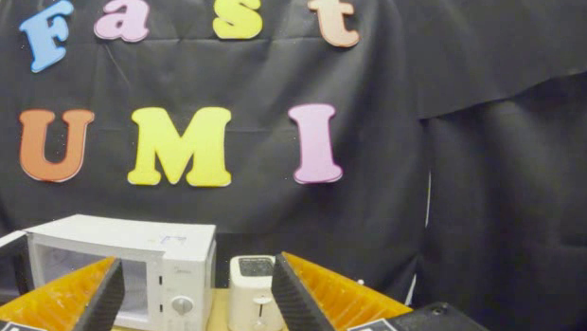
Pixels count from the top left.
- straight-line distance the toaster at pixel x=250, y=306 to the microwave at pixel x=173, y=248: 23.1 cm
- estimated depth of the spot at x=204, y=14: 105.3 cm
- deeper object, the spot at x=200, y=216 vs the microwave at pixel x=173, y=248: the spot at x=200, y=216
